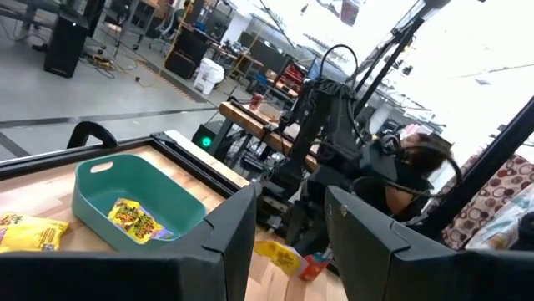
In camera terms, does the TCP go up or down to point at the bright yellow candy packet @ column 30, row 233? Head down to aim at the bright yellow candy packet @ column 30, row 233.
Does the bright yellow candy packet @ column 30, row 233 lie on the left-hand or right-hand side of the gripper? left
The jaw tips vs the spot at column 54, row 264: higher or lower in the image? The jaw tips are higher in the image.
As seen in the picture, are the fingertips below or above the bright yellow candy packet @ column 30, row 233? In the picture, the fingertips are above the bright yellow candy packet @ column 30, row 233.
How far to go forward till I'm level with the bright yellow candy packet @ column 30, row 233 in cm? Around 20.5 centimeters forward.
